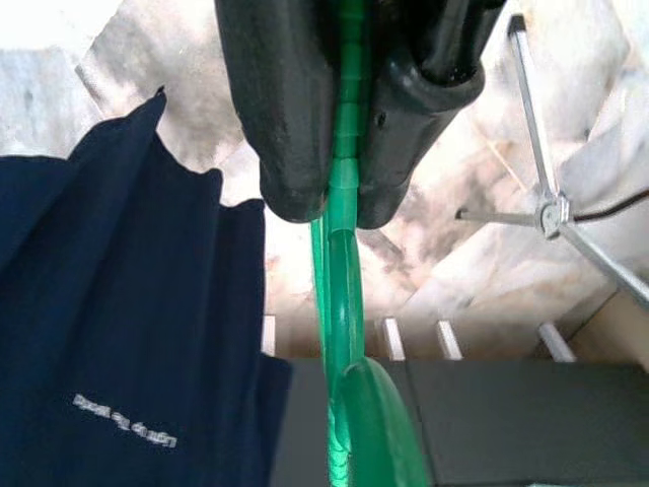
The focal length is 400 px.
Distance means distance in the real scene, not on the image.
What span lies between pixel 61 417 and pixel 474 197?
3.056 feet

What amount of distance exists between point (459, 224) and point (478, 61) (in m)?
1.041

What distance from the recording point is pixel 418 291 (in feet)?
4.011

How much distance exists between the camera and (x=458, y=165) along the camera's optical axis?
0.927 m

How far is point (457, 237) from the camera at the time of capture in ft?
3.542

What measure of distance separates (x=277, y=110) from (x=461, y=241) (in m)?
1.100

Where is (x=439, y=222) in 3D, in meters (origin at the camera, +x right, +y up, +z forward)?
(0.296, 0.070, 1.038)

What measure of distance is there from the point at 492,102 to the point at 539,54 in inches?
4.59

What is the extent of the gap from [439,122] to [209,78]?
0.803m

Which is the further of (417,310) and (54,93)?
(417,310)

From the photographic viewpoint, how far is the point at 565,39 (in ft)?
2.473

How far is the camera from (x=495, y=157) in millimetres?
917

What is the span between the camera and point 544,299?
50.80 inches

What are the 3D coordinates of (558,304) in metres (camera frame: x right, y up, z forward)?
(0.771, -0.181, 1.317)

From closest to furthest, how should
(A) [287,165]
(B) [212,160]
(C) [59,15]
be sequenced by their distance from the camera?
1. (A) [287,165]
2. (C) [59,15]
3. (B) [212,160]

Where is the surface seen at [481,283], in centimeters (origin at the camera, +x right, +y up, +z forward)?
(47.4, -10.2, 121.6)

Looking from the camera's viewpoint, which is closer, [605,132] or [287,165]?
[287,165]

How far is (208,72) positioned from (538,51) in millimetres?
635

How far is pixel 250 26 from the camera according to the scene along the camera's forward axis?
2.39 inches

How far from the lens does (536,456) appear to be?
3.061ft

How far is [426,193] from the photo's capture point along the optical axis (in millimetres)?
972

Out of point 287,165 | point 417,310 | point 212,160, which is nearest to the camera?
point 287,165
